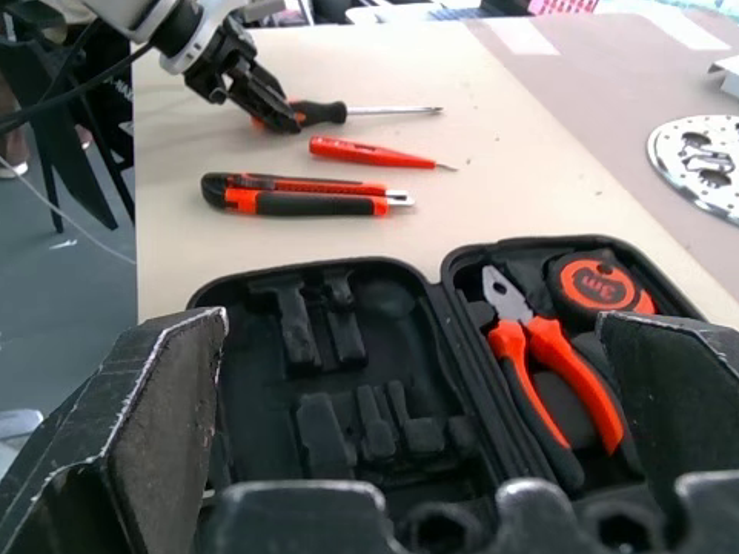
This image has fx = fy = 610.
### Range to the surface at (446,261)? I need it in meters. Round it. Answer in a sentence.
I'd say 0.37 meters.

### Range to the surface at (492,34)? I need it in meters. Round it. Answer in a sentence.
I'd say 0.75 meters.

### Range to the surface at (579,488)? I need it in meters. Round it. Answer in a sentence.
I'd say 0.27 meters.

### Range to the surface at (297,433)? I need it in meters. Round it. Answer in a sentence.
I'd say 0.30 meters.

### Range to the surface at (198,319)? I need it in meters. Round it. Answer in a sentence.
I'd say 0.09 meters.

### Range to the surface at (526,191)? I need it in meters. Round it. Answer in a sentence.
I'd say 0.49 meters.

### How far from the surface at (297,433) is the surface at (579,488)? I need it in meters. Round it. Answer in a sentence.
The distance is about 0.13 meters.

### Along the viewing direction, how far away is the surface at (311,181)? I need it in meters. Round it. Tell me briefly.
0.46 meters, roughly.

